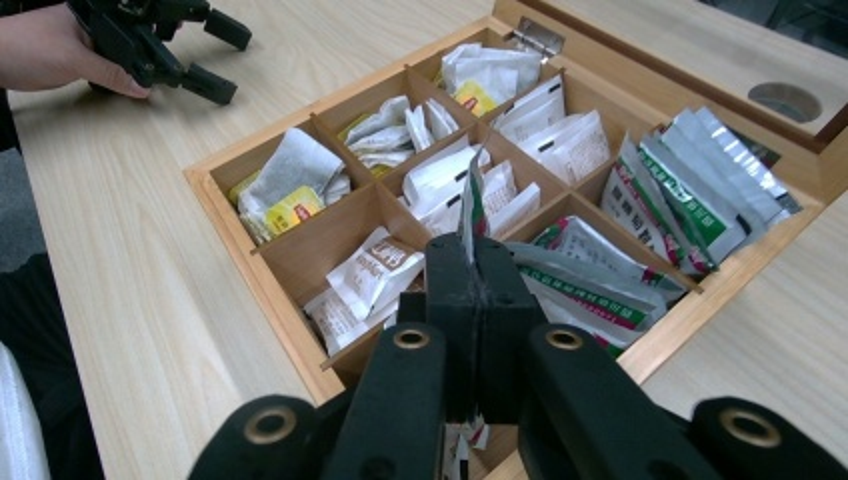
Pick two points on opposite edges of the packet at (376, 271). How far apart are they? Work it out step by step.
Real size ≈ 4.3 cm
Edge pixels: (346, 301), (405, 245)
Size in the image = √((405 - 346)² + (301 - 245)²) = 81 px
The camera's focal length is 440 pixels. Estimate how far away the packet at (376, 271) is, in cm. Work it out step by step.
Depth = focal length · real size / size in the image = 440 · 4.3 / 81 = 23.4 cm
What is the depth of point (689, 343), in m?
0.239
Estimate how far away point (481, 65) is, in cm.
27.4
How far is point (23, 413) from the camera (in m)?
0.254
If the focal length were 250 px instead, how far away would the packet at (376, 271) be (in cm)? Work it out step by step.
Depth = focal length · real size / size in the image = 250 · 4.3 / 81 = 13.3 cm
